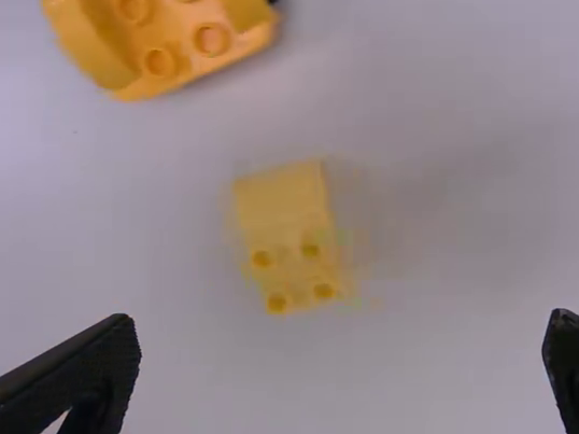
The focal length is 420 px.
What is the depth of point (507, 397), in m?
0.182
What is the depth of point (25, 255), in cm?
16.4
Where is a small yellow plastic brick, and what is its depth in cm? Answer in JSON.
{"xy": [284, 235], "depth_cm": 13.8}
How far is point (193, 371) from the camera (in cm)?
17.9
